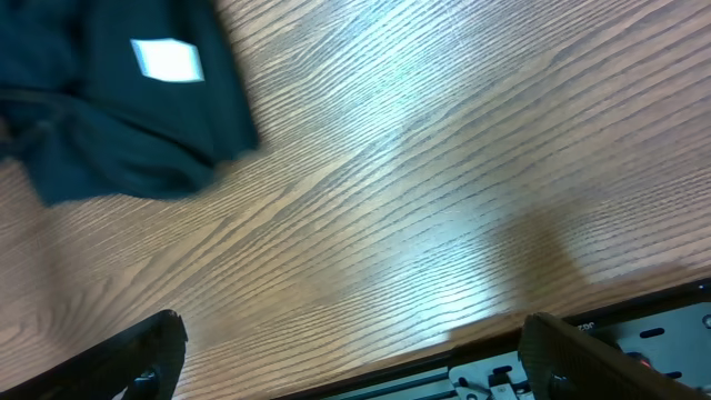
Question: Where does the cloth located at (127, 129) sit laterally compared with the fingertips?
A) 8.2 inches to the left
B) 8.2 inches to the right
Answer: A

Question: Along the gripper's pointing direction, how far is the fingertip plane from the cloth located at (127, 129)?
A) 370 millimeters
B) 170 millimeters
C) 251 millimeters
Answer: C

